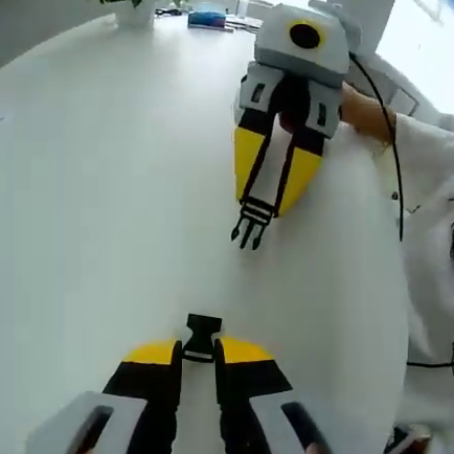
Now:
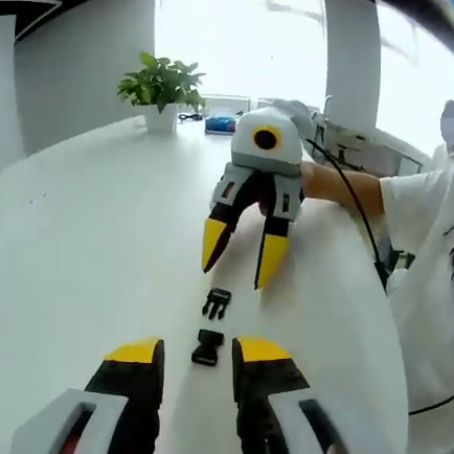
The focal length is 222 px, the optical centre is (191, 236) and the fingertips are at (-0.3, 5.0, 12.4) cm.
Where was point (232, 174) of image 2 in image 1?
[259, 74]
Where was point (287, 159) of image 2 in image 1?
[329, 65]
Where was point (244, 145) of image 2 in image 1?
[275, 41]
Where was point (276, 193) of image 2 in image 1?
[310, 102]
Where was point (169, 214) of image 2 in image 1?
[157, 125]
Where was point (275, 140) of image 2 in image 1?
[318, 39]
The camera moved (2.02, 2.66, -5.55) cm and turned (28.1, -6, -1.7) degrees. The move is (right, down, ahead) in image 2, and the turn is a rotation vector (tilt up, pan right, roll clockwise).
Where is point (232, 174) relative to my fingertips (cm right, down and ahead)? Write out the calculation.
Match in image 1: (259, 74)
Lens distortion: too large to triangulate
Depth: about 23.0 cm
Right of the camera: about 4.4 cm
Down from the camera: about -6.8 cm
Offset = (right, down, depth) - fingertips = (4.4, -6.8, 23.0) - (-0.3, 5.0, 12.4) = (4.7, -11.8, 10.6) cm
Between the fingers? no
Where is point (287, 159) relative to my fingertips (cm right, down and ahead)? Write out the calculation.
Match in image 1: (329, 65)
Lens distortion: too large to triangulate
Depth: about 19.9 cm
Right of the camera: about 9.6 cm
Down from the camera: about -7.8 cm
Offset = (right, down, depth) - fingertips = (9.6, -7.8, 19.9) - (-0.3, 5.0, 12.4) = (9.9, -12.8, 7.5) cm
Between the fingers? no
